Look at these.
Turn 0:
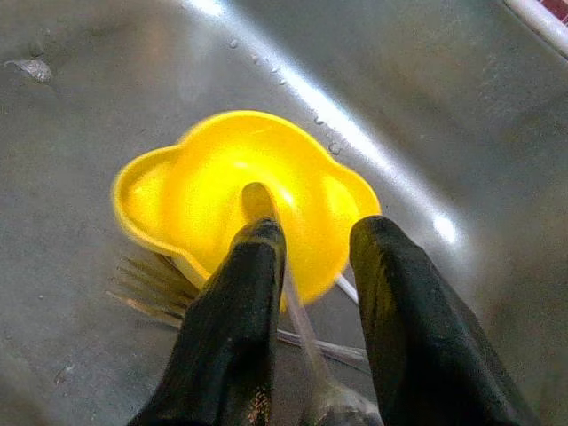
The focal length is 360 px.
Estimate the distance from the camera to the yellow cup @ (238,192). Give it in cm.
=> I'd estimate 20.1 cm.
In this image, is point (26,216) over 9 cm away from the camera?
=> Yes
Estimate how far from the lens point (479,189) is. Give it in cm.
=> Its depth is about 25.8 cm.
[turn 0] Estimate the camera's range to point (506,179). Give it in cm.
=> Around 24.2 cm.
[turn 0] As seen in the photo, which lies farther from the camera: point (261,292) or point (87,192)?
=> My answer is point (87,192).
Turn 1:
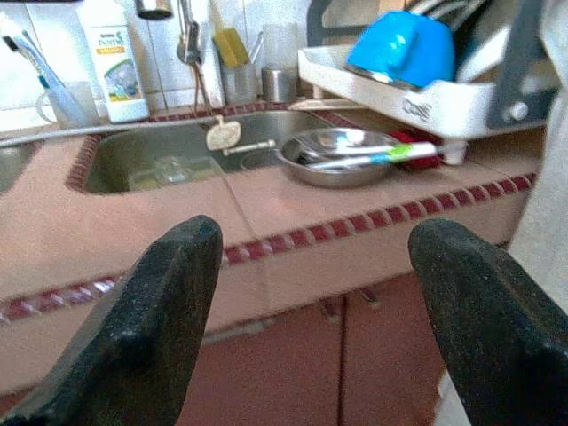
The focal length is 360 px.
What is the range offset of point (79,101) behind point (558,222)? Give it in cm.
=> by 24.8 cm
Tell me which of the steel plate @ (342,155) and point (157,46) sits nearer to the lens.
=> The steel plate @ (342,155) is closer to the camera.
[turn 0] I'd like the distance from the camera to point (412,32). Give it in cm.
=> 22.6 cm from the camera.
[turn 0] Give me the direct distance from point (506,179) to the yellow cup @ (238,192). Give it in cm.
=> About 18.3 cm apart.
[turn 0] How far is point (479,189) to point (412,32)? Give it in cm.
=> I'd say 12.0 cm.
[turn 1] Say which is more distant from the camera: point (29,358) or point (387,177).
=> Point (387,177) lies farther out.
